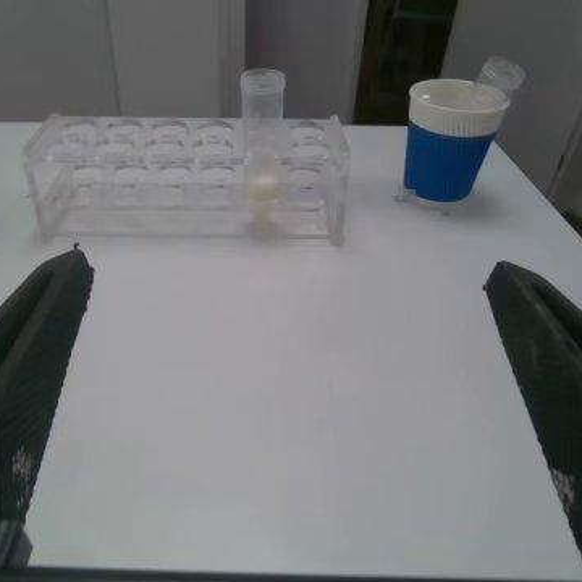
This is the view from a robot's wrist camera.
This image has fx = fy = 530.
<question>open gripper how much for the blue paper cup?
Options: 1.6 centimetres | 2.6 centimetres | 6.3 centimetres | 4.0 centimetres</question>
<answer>6.3 centimetres</answer>
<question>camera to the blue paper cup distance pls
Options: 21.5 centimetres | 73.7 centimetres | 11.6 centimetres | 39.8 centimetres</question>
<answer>39.8 centimetres</answer>
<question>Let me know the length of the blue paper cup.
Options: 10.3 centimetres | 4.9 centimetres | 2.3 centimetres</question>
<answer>10.3 centimetres</answer>
